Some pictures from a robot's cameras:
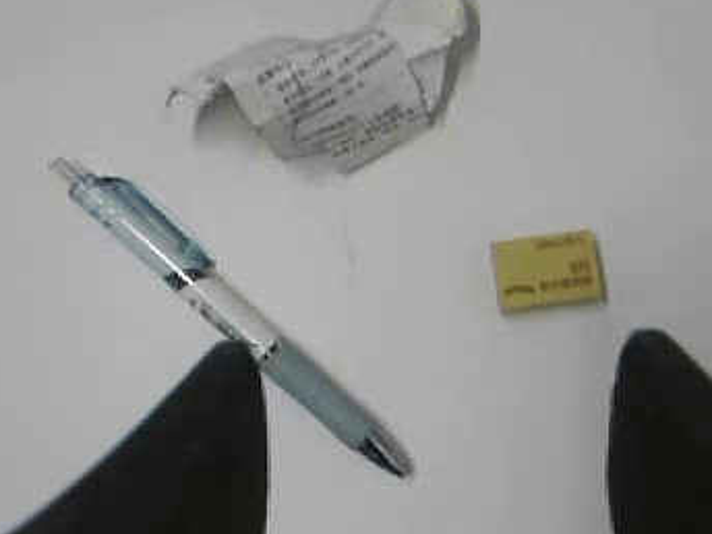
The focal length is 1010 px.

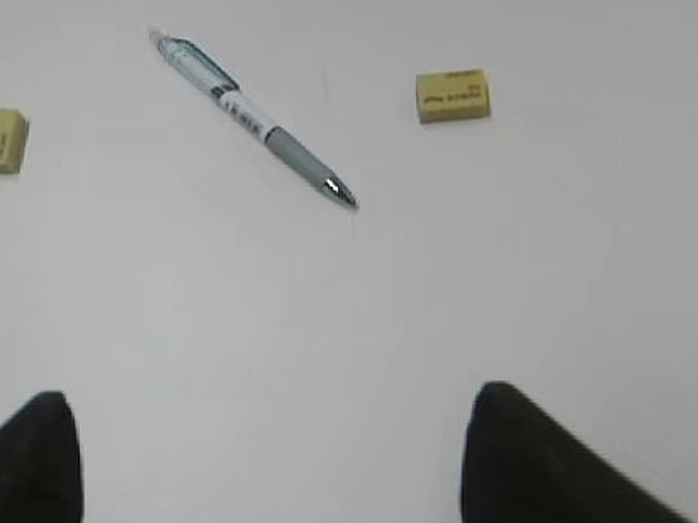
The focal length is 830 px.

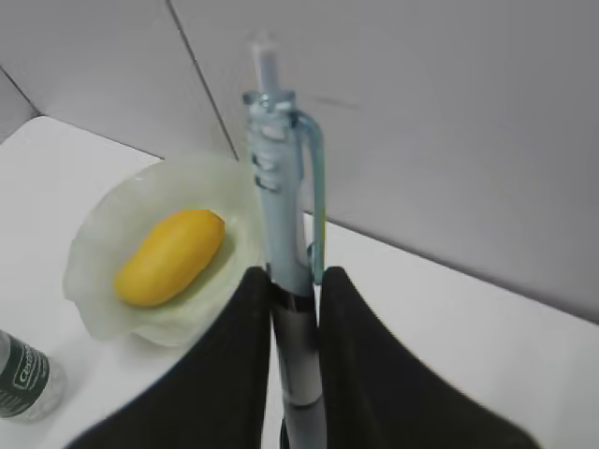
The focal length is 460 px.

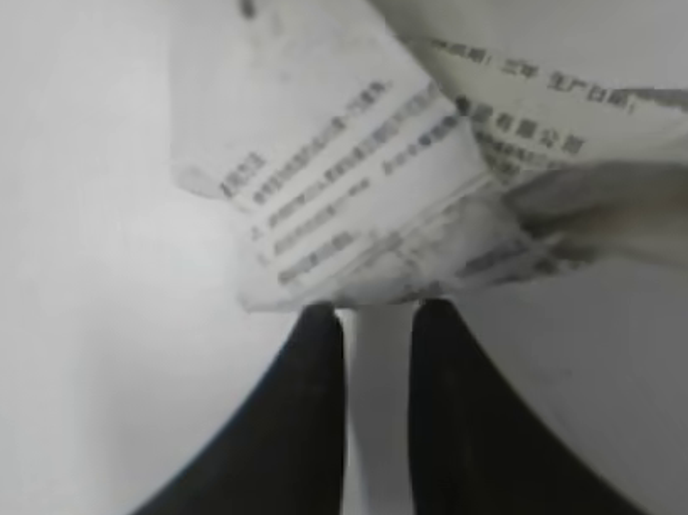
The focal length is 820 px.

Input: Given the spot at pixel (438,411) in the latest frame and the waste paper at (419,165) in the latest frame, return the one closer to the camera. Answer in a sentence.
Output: The nearer one is the spot at pixel (438,411) in the latest frame.
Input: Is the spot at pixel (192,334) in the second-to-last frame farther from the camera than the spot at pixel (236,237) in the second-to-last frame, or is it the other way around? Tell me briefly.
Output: the spot at pixel (236,237) in the second-to-last frame
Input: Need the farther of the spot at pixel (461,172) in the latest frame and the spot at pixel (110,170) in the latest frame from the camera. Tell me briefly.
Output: the spot at pixel (110,170) in the latest frame
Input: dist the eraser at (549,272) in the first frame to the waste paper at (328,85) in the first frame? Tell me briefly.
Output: Looks like 8.7 cm.
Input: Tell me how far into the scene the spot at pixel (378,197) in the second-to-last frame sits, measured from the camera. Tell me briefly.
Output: Depth: 40.4 cm.
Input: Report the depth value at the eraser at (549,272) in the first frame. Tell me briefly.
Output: Approximately 30.4 cm.
